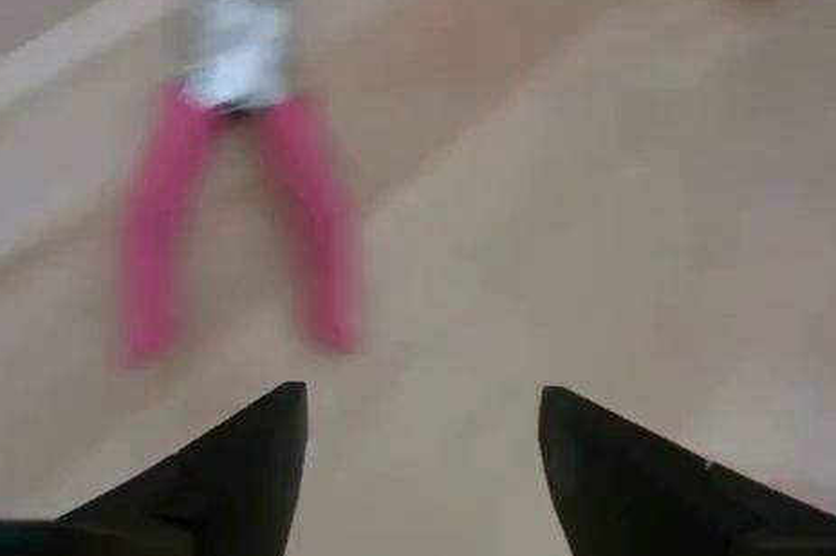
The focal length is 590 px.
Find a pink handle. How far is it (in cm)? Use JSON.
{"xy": [295, 132], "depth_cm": 17.5}
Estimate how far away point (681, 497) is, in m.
0.065
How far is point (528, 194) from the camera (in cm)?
21.7
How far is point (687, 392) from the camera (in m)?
0.234
